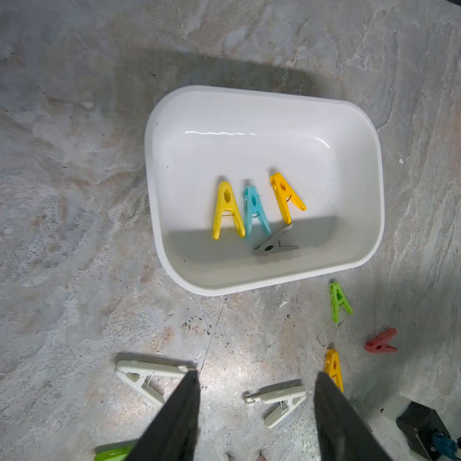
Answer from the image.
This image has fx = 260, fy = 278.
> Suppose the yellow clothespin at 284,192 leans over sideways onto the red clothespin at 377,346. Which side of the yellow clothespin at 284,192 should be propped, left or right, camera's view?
Right.
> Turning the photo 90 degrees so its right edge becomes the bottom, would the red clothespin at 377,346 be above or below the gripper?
Below.
